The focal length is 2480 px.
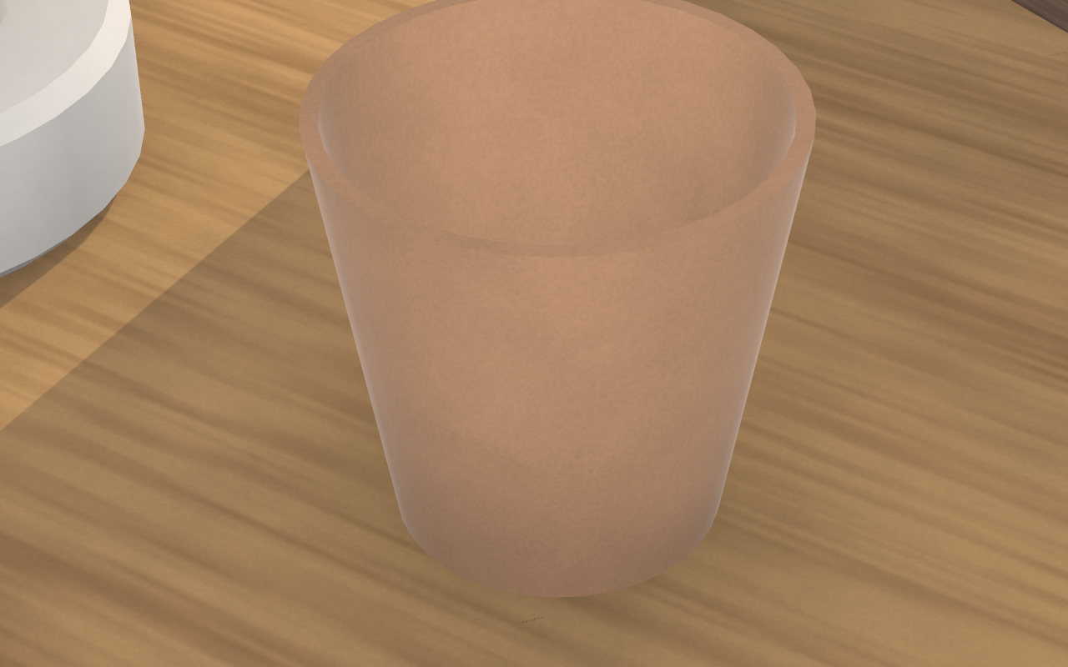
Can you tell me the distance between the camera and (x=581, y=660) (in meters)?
0.397

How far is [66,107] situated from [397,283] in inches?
5.14

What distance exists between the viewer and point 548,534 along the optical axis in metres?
0.397

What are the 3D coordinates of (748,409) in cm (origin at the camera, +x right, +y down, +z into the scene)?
(3.9, 1.4, 44.8)

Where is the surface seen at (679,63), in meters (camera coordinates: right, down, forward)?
(0.024, -0.045, 0.413)

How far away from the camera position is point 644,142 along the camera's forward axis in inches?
16.65

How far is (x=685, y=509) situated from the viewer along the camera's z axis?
1.329 feet

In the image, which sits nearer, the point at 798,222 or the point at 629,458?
the point at 629,458

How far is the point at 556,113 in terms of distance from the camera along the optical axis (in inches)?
16.71

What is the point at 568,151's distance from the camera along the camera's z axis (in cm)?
42.8

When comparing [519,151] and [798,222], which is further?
[798,222]

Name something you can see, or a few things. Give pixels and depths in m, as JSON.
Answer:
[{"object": "cup", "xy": [557, 351], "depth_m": 0.367}]

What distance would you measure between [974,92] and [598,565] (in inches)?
7.08

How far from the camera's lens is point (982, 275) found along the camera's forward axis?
1.576 feet

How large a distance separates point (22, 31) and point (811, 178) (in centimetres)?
16.1

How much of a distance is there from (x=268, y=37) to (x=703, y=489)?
0.196 metres

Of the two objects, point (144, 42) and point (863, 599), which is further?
point (144, 42)

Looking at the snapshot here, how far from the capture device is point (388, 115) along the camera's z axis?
0.410 metres
